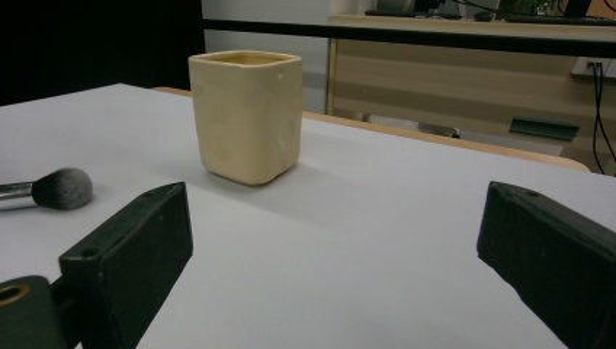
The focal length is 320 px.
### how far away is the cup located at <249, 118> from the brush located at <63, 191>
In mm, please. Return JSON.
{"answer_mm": 156}

